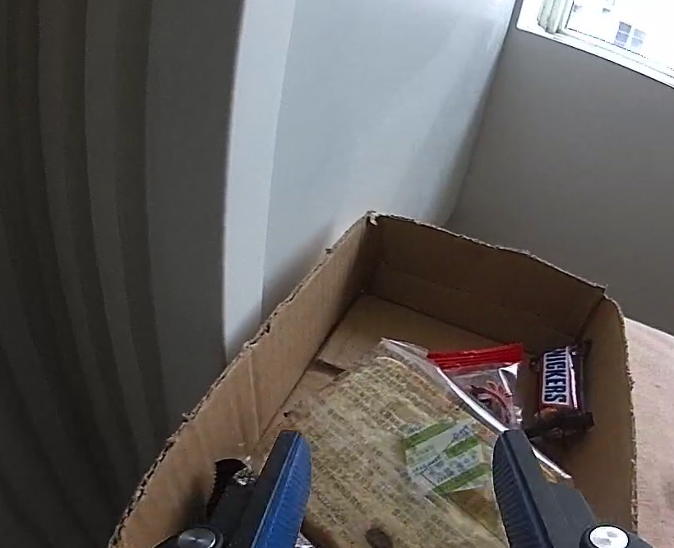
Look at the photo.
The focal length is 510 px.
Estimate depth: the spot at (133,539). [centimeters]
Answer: 14.1 cm
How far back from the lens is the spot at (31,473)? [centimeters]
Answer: 28.5 cm
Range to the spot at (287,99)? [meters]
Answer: 0.206 m
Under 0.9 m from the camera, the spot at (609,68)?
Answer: yes
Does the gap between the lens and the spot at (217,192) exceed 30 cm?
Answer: no
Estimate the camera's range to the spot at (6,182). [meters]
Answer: 0.216 m
